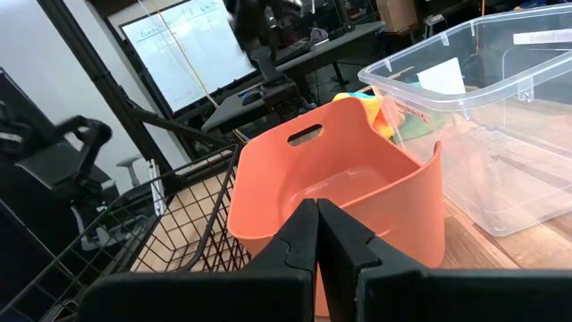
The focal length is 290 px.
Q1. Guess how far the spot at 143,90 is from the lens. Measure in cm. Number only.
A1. 314.7

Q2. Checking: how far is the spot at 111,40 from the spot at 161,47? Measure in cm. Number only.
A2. 52.9

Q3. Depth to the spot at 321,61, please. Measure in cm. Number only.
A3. 106.4

